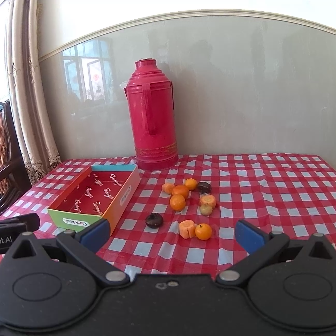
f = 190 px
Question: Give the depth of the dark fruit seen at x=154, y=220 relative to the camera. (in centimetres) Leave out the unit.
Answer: 39.1

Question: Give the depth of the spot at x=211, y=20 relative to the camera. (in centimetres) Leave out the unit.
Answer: 51.7

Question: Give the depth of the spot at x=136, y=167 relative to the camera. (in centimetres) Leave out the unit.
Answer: 54.6

